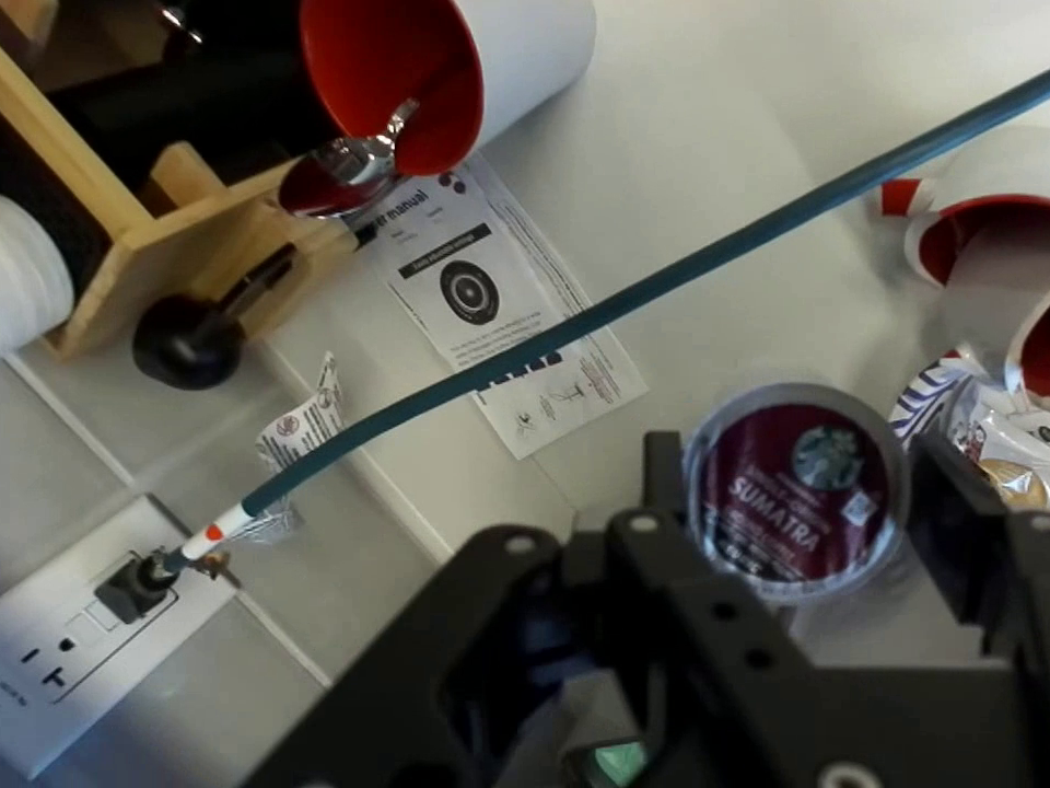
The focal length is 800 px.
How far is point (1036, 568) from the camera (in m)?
0.108
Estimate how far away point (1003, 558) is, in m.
0.118
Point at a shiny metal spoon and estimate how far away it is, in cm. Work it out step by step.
Position in the image: (336, 182)
Edges: (341, 137), (375, 199)
Size in pixels = √((375 − 341)² + (199 − 137)²) = 71 px
True size ≈ 2.8 cm
Depth = focal length × true size / size in pixels = 800 × 2.8 / 71 = 31.5 cm
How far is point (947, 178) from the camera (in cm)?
31.9
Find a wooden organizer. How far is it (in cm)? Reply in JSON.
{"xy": [195, 228], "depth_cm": 36.4}
